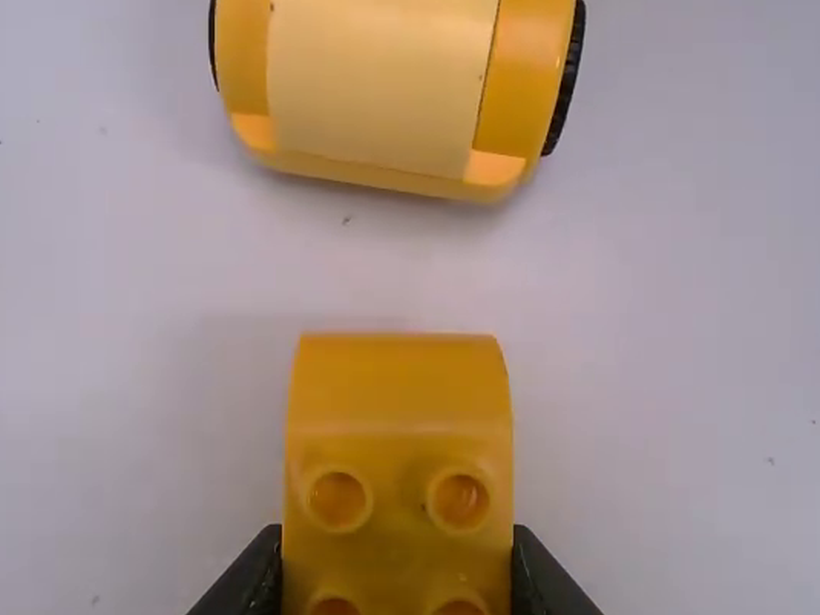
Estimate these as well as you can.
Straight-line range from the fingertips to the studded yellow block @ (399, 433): 2.3 centimeters.
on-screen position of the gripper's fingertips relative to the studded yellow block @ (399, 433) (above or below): Below.
